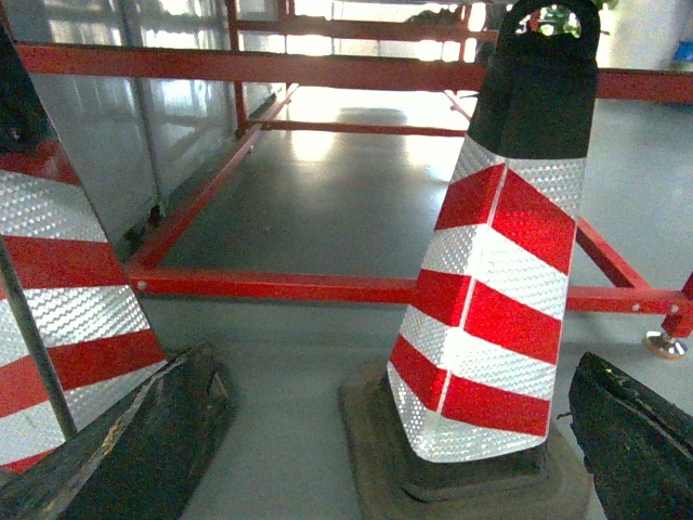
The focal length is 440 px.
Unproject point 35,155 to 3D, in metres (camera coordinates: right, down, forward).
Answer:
(-0.325, -0.117, 0.441)

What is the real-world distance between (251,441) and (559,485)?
1.594 feet

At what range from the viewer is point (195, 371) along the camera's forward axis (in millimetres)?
95

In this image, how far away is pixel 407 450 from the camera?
0.651m

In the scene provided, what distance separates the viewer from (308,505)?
639 mm

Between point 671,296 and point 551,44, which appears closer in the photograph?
point 551,44

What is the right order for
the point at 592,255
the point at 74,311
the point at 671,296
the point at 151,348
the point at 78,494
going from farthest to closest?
1. the point at 592,255
2. the point at 671,296
3. the point at 151,348
4. the point at 74,311
5. the point at 78,494

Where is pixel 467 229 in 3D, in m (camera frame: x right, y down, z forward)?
(0.126, -0.047, 0.500)

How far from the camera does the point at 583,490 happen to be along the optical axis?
2.151ft

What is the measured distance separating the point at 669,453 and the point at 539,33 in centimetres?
47.1

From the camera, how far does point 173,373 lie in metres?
0.085

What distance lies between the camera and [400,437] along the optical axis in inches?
26.85

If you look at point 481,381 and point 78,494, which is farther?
point 481,381

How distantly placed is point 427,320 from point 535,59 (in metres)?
0.335

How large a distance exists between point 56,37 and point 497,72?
2.969 feet

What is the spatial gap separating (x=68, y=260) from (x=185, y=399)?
486 mm

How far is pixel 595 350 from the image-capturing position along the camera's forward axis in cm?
96.4

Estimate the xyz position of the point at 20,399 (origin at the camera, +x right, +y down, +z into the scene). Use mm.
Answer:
(-361, 138, 467)

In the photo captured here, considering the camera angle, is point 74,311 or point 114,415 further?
point 74,311

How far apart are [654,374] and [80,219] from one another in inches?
41.40

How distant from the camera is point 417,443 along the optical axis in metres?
0.610

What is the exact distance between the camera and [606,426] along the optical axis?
0.286ft

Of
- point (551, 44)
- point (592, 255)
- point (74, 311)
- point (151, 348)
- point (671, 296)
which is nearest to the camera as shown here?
point (551, 44)
